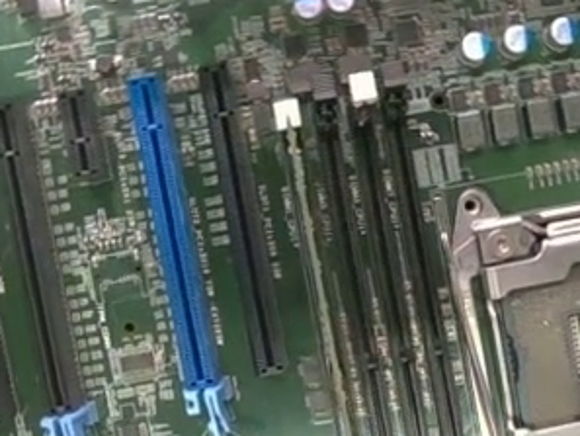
<question>Let me know the depth of the point at column 77, row 55.</question>
<answer>9 inches.</answer>
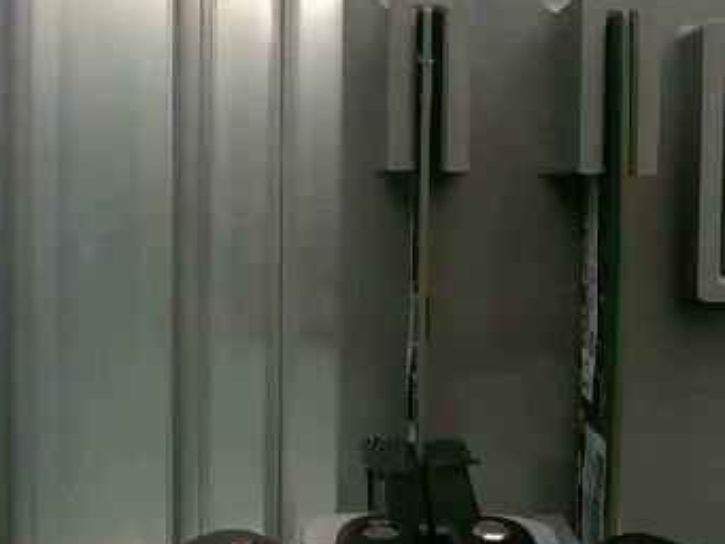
<question>Let me know the depth of the grey holder seen at column 511, row 345.</question>
<answer>7 inches.</answer>
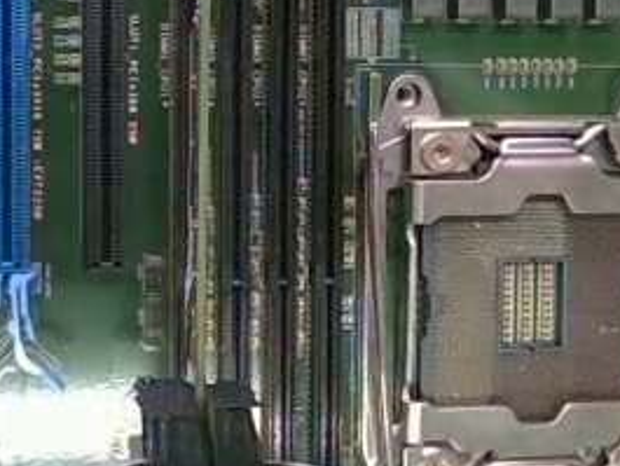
<question>Let me know the depth of the empty processor socket seen at column 534, row 298.</question>
<answer>9 inches.</answer>
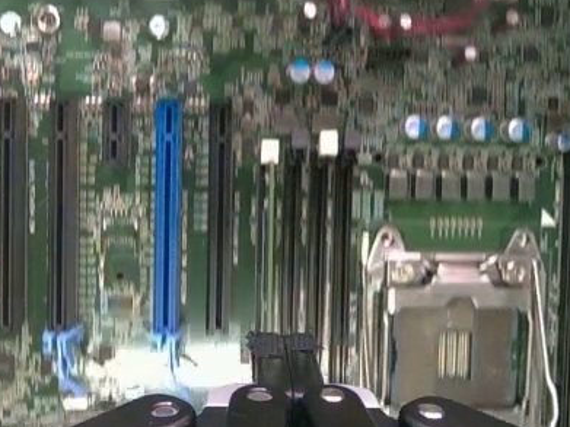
<question>Let me know the depth of the empty processor socket seen at column 458, row 328.</question>
<answer>9 inches.</answer>
